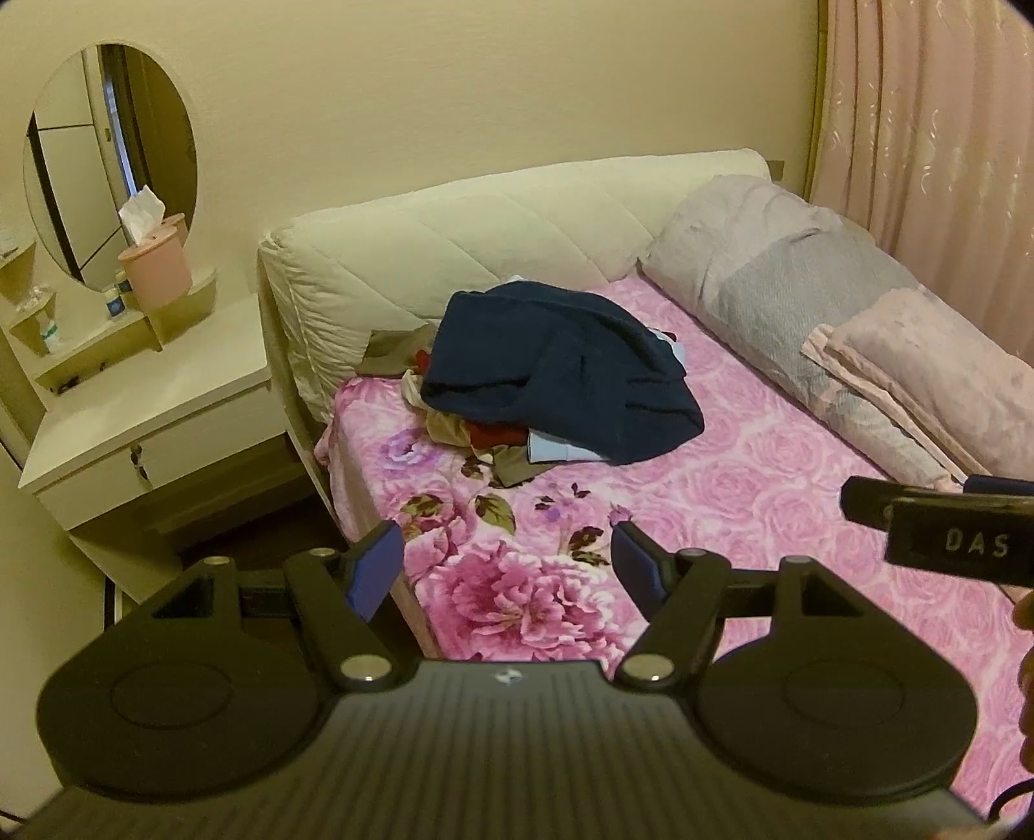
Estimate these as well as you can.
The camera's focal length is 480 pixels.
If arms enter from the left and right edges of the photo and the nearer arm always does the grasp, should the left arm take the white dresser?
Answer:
yes
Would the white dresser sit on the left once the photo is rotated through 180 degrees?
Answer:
no
